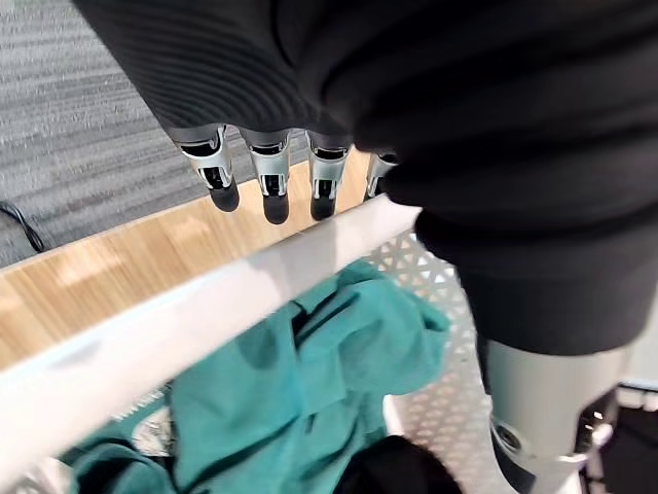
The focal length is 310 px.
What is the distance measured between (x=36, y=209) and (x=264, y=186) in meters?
0.584

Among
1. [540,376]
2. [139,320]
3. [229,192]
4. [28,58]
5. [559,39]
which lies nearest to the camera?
[559,39]

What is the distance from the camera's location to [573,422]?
0.066 meters

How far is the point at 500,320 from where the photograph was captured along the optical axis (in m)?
0.060

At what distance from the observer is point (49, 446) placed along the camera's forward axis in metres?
0.076

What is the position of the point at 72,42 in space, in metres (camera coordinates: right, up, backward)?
(-0.464, 0.382, -0.543)

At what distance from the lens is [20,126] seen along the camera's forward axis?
0.501 metres

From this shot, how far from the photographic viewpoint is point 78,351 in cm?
7.8

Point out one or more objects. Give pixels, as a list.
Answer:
- teal cloth [309, 391]

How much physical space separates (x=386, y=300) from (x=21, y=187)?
2.095 ft

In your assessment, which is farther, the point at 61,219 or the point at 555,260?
the point at 61,219

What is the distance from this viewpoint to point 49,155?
525 millimetres

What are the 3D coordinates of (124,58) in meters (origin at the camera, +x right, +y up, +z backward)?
(-0.041, 0.040, -0.061)

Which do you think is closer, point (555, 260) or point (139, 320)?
point (555, 260)

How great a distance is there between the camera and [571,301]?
0.050m

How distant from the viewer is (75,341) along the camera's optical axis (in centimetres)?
8.0

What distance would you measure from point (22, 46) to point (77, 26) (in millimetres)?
99

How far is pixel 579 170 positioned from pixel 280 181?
12.8 cm
